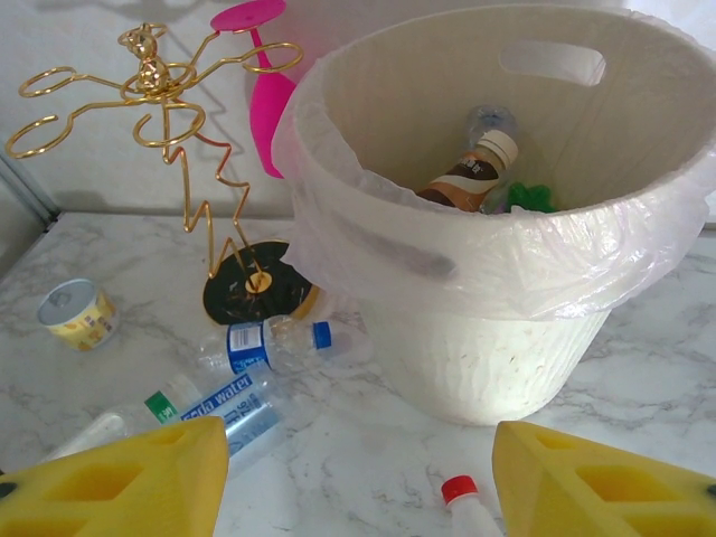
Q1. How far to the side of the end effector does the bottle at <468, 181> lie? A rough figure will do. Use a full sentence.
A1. The arm's lateral step to align the jaws with the bottle at <468, 181> is 8 cm to the right.

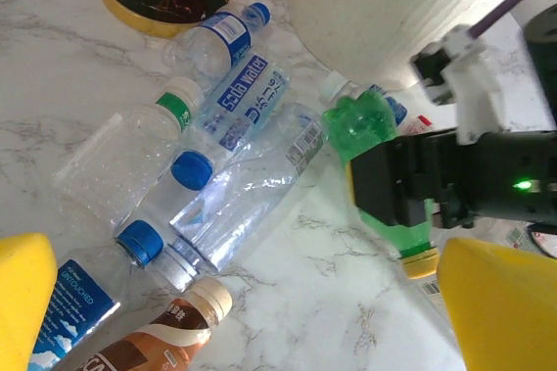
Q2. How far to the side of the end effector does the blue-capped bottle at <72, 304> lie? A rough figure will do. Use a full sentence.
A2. The arm's lateral step to align the jaws with the blue-capped bottle at <72, 304> is 10 cm to the left.

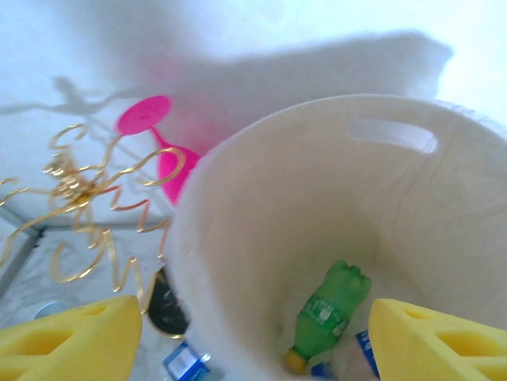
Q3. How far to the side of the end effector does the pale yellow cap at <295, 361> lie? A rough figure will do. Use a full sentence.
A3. The arm's lateral step to align the jaws with the pale yellow cap at <295, 361> is 5 cm to the right.

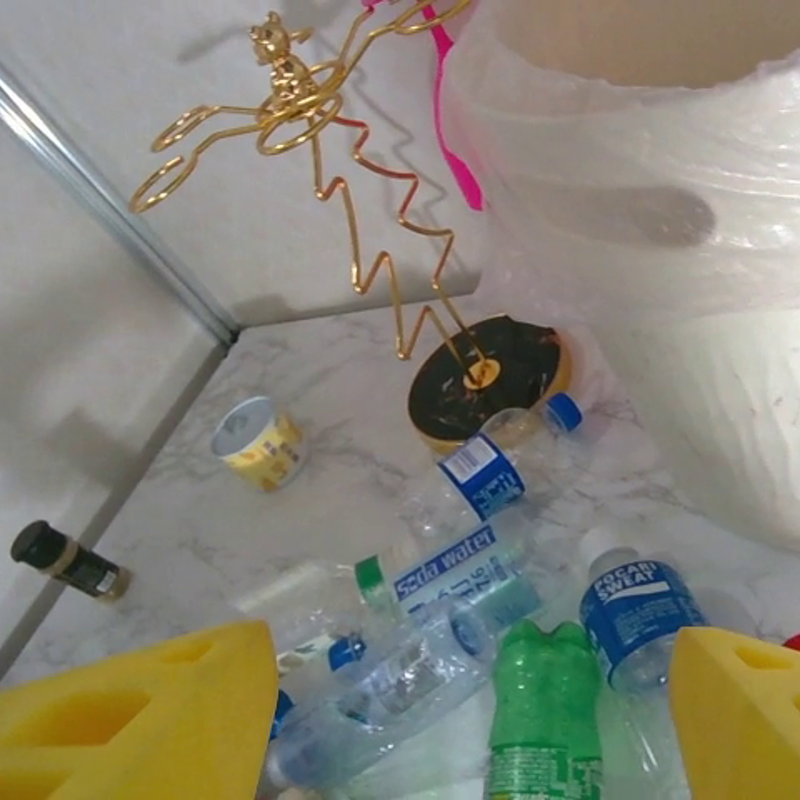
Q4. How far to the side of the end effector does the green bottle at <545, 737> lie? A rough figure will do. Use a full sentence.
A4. The arm's lateral step to align the jaws with the green bottle at <545, 737> is 4 cm to the right.

